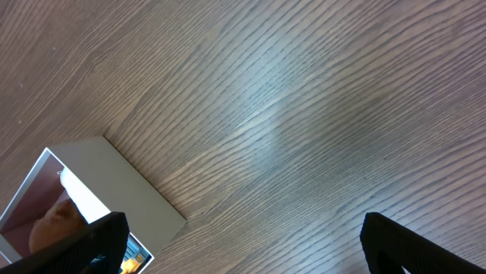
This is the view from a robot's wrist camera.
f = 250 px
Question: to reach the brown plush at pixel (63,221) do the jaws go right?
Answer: no

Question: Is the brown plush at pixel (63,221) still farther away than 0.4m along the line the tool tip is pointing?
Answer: no

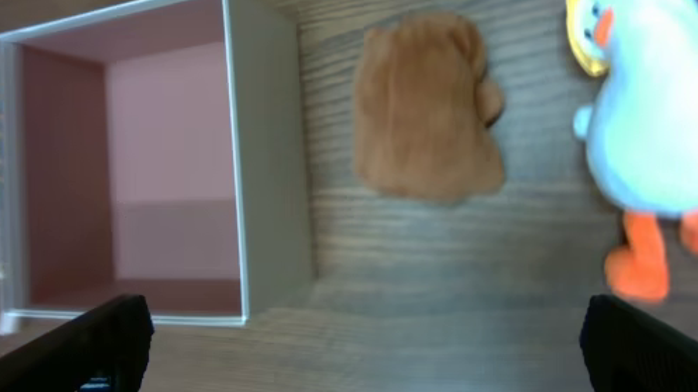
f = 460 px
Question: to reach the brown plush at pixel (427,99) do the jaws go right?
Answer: yes

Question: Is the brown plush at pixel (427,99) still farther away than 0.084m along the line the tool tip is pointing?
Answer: yes

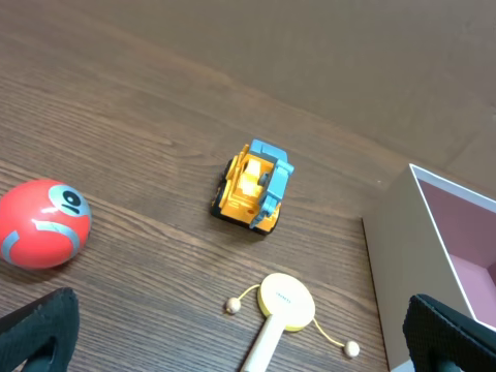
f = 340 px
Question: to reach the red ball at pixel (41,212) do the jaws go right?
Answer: no

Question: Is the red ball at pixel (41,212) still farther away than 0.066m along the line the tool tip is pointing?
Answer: yes

